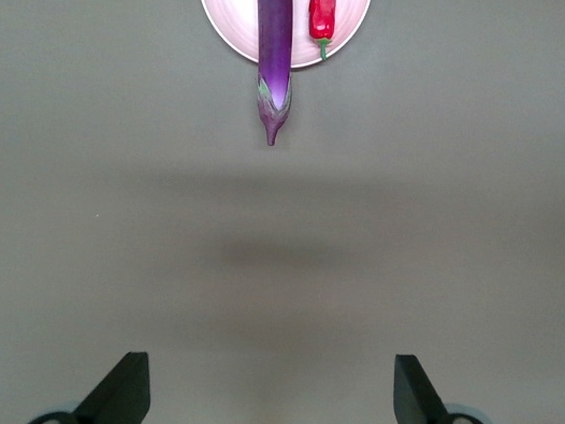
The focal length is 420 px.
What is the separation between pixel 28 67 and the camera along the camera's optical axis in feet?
1.674

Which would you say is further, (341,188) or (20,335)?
(20,335)

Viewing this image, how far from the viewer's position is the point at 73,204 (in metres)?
0.555

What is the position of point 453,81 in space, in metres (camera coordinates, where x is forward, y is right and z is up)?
(0.505, 0.213, 0.163)

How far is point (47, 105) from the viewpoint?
0.522 m

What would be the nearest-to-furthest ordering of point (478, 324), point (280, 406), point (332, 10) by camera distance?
point (332, 10) < point (478, 324) < point (280, 406)

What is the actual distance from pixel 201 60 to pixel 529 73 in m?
0.406

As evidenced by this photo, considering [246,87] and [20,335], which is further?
[20,335]

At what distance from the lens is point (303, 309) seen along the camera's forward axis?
1.931 feet

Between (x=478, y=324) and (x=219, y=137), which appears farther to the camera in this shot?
(x=478, y=324)

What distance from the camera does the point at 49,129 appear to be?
0.530m

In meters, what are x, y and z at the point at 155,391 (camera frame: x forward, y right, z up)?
(0.626, -0.188, -0.266)

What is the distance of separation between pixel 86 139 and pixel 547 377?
736 mm

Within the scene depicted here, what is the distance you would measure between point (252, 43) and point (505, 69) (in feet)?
1.025

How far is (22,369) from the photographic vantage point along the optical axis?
0.622 m

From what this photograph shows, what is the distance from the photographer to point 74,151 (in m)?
0.537

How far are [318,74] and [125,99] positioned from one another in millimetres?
240

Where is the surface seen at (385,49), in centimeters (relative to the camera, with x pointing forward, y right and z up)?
(49.8, 12.5, 19.8)

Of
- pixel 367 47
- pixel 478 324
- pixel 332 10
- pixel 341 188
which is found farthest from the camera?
pixel 478 324

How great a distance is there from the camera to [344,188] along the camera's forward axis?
21.36 inches

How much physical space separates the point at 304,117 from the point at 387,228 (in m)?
0.184

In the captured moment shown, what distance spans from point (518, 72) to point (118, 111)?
1.640 feet

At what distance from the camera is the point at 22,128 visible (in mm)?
530
